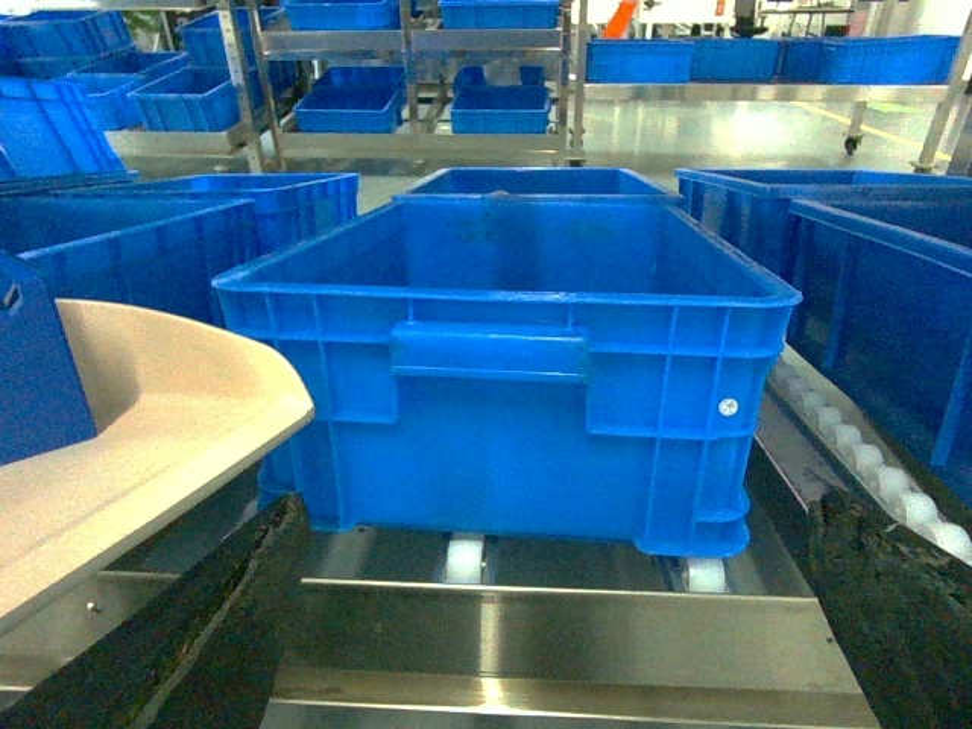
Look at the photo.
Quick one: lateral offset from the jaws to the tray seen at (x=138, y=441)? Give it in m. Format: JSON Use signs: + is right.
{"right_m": -0.182}

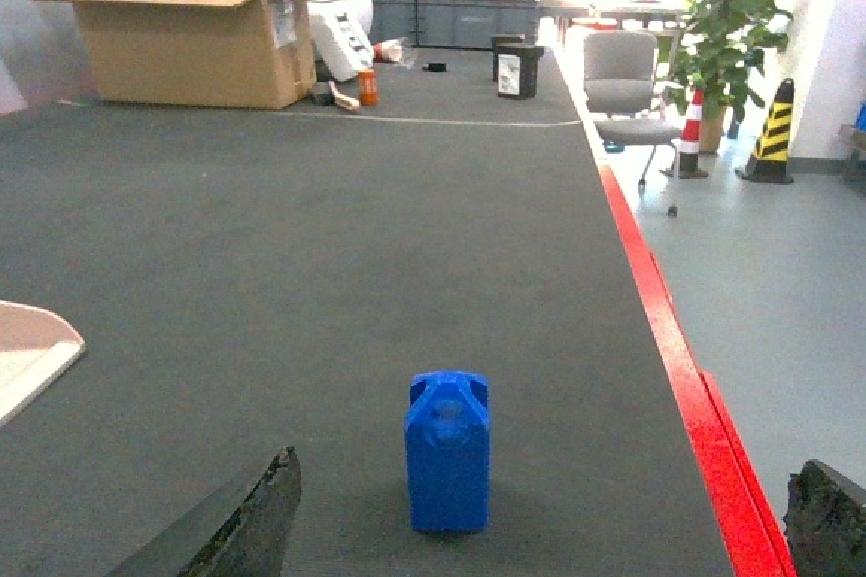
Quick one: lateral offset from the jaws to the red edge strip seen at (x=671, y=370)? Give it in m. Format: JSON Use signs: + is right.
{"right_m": 0.143}

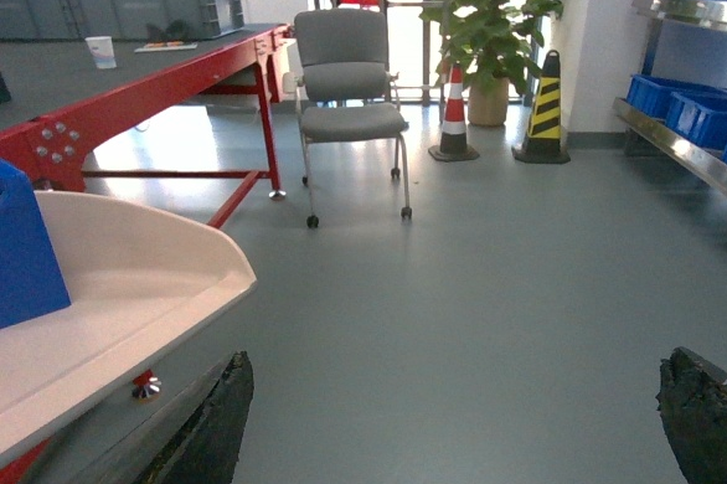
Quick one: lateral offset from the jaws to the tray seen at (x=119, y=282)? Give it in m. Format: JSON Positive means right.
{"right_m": -0.191}

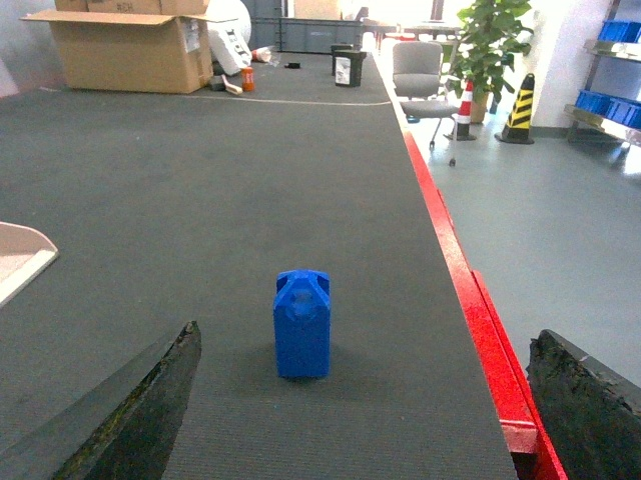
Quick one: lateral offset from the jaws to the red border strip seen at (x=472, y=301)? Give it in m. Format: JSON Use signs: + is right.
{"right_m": 0.150}

